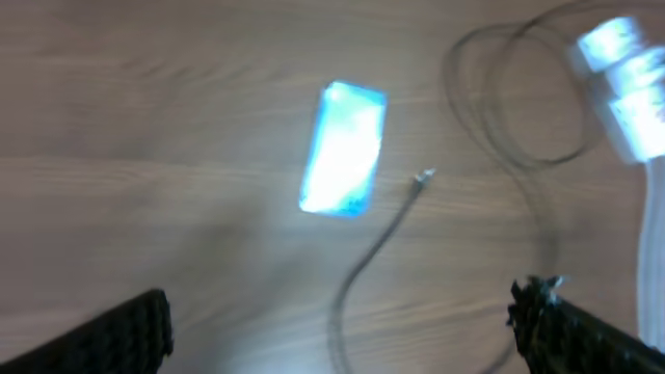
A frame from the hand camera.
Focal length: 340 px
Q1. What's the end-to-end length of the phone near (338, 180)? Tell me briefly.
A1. 6.7 inches end to end.

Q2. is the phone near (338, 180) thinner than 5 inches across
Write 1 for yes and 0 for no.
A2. 1

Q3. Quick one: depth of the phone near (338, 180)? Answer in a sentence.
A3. I'd estimate 16.5 inches.

